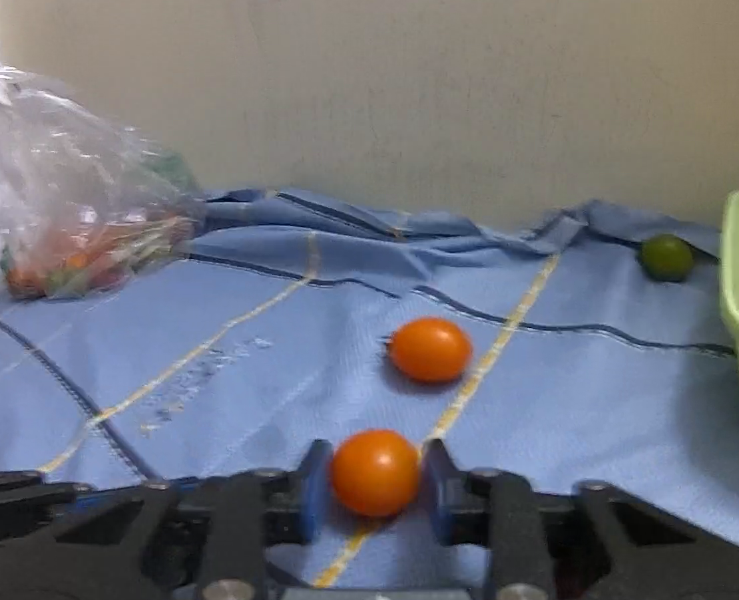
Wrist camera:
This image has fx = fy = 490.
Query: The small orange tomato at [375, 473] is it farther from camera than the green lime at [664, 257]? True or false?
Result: false
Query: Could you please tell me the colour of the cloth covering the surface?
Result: Blue, with yellow and dark lines
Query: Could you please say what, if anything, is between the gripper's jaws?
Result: A small, round orange fruit or tomato
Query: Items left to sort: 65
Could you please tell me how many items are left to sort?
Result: 65 items
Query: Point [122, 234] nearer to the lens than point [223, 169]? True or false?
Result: true
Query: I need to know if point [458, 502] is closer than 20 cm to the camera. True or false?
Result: true
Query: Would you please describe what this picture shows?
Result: A gripper is positioned around a small orange fruit or tomato on a blue cloth, with another orange one nearby, a small green fruit further back, a clear plastic bag on the left and the edge of a light green object on the right.
